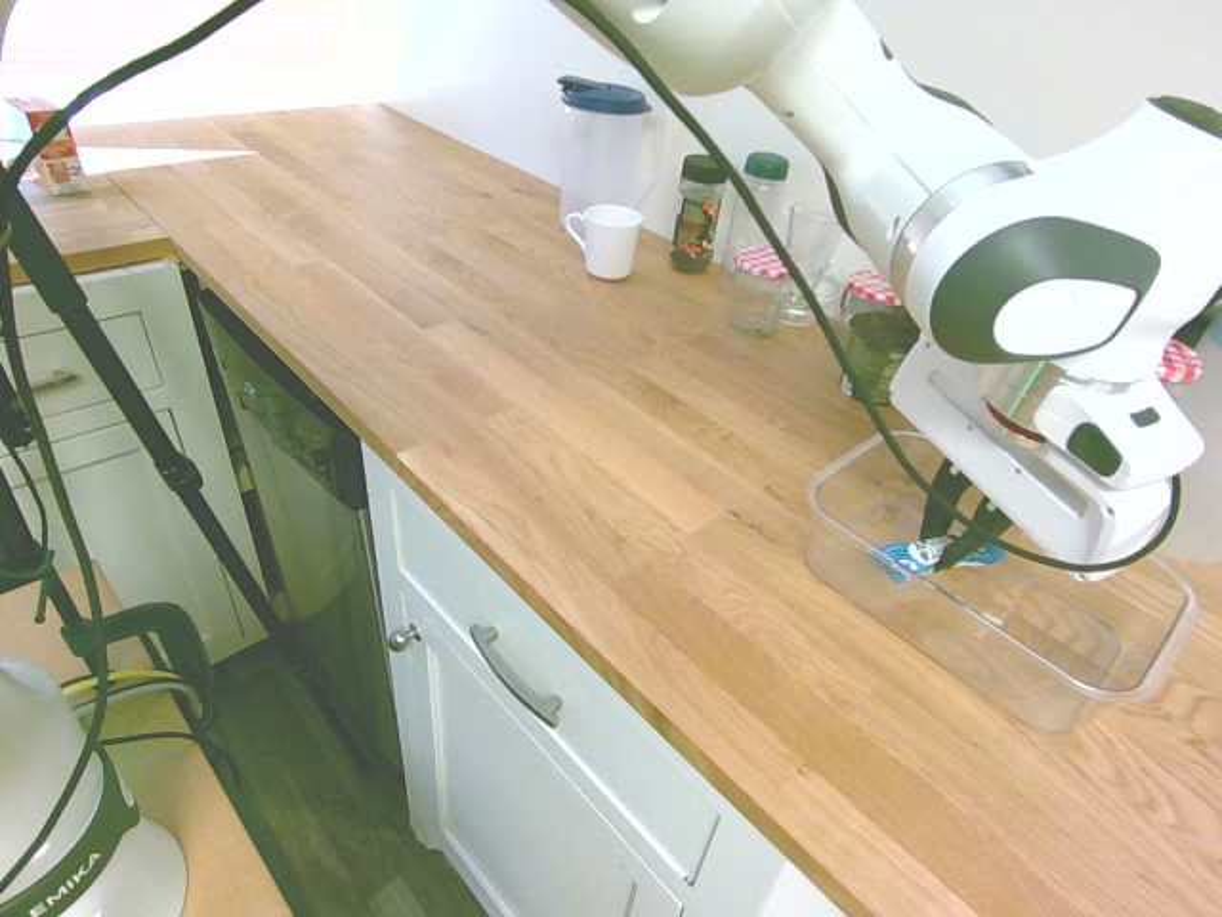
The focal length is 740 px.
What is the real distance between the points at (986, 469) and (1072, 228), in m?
0.213
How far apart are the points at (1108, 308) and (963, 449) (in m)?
0.183
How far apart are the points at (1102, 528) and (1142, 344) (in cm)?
11.0
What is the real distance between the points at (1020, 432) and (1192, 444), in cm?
8.6
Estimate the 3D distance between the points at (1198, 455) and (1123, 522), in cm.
5.5
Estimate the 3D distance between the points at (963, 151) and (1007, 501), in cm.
23.8
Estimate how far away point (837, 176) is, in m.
0.438
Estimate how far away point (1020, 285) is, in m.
0.347
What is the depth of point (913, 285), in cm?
38.7
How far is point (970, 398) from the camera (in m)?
0.516
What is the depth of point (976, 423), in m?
0.513
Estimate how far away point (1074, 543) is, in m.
0.465
